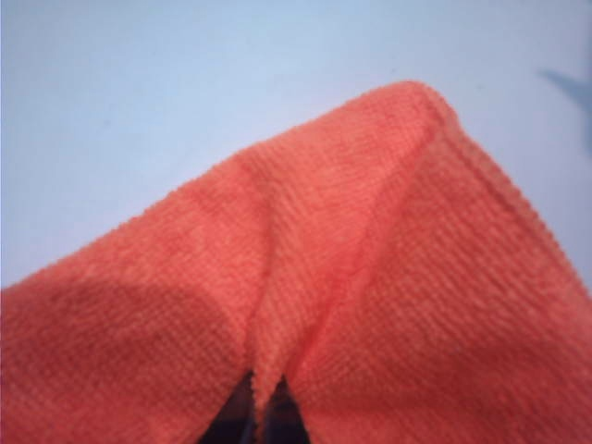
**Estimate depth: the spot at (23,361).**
3.8 in or so.

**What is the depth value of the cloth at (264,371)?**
Estimated at 3.7 in.

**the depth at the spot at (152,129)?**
5.0 in, roughly.

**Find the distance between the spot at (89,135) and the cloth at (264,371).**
Roughly 3.3 in in a straight line.

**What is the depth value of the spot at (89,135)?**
Looks like 4.8 in.

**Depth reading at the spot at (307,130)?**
Its depth is about 4.8 in.

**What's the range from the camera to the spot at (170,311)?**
It's 4.0 in away.

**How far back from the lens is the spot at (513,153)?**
Depth: 6.0 in.

